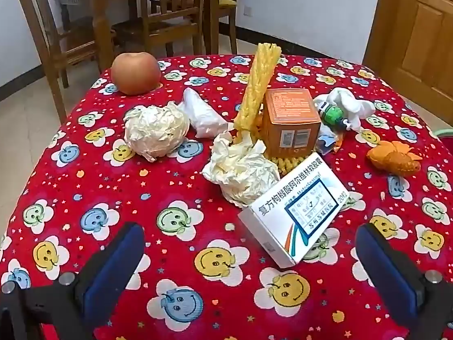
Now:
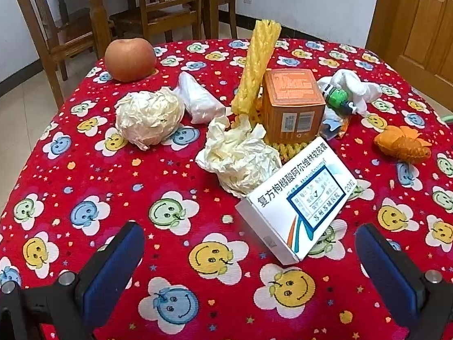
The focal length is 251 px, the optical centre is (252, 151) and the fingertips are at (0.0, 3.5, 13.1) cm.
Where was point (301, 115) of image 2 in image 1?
[299, 132]
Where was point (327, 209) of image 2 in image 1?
[321, 218]
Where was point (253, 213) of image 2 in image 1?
[254, 221]
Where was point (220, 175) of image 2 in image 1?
[224, 187]
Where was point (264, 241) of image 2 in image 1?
[263, 246]
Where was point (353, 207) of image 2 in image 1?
[345, 217]
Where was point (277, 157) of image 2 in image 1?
[276, 170]
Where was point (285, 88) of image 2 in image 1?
[284, 106]
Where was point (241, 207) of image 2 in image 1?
[243, 215]
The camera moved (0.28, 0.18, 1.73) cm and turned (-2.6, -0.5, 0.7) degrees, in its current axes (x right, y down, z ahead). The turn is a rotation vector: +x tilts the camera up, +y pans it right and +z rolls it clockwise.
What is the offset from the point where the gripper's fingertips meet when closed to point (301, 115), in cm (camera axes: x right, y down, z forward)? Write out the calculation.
Same point in image 1: (299, 132)
Lens distortion: small
With the camera's turn undone = (299, 132) rotated by (2.6, 0.5, -0.7) degrees = (301, 120)
Shift in y = 120 − 115 = 5 px, too small to triangulate
Depth ≈ 19.3 cm
Right of the camera ≈ 3.9 cm
Down from the camera ≈ -2.9 cm
Offset = (right, down, depth) − fingertips = (3.9, -2.9, 19.3) − (0.0, 3.5, 13.1) = (3.9, -6.4, 6.2) cm
Is that point where the fingertips would close? no
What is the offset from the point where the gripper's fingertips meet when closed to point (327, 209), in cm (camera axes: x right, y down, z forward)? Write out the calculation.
Same point in image 1: (321, 218)
Lens distortion: small
With the camera's turn undone = (321, 218) rotated by (2.6, 0.5, -0.7) degrees = (323, 205)
Shift in x = 323 − 327 = -4 px, too small to triangulate
Depth ≈ 15.8 cm
Right of the camera ≈ 5.0 cm
Down from the camera ≈ 3.8 cm
Offset = (right, down, depth) − fingertips = (5.0, 3.8, 15.8) − (0.0, 3.5, 13.1) = (5.0, 0.3, 2.7) cm
Is that point where the fingertips would close? no
